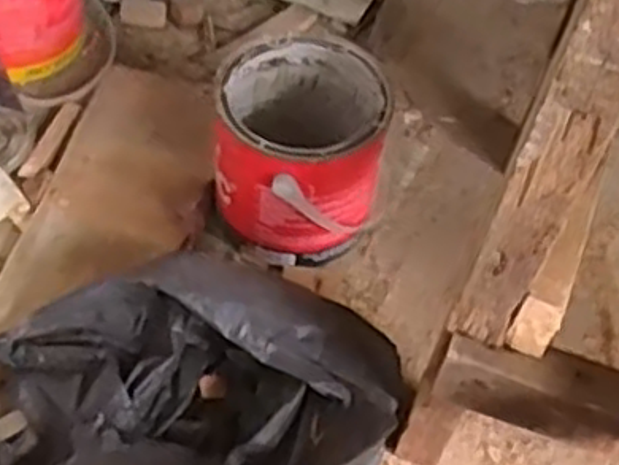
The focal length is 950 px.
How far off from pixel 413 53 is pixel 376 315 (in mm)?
357

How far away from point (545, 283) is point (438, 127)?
46.9 centimetres

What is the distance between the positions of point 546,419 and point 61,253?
464mm

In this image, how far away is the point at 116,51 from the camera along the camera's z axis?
39.95 inches

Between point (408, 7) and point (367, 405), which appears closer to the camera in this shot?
point (367, 405)

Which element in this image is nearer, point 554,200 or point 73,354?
point 554,200

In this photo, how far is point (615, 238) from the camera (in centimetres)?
92.4

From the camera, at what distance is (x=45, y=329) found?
779mm

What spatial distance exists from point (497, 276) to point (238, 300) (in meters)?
0.23

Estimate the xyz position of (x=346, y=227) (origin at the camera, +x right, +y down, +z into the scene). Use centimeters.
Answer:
(3.3, -0.4, 83.6)

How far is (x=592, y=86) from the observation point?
450 mm

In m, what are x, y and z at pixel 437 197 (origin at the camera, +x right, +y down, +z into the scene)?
(0.129, -0.035, 0.953)

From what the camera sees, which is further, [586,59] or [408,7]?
[408,7]

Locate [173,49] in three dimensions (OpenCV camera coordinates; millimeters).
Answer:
(-147, -198, 1030)

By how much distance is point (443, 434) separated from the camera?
2.348ft

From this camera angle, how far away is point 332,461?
0.68m

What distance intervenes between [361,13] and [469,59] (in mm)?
137

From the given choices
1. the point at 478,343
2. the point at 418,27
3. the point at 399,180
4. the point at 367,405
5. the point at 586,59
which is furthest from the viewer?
the point at 418,27

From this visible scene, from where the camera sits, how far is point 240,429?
2.508ft

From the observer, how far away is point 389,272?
88.6 cm

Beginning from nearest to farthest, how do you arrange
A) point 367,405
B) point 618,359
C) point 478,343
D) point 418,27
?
point 478,343, point 367,405, point 618,359, point 418,27

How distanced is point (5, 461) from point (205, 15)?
553mm

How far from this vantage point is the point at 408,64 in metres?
1.06
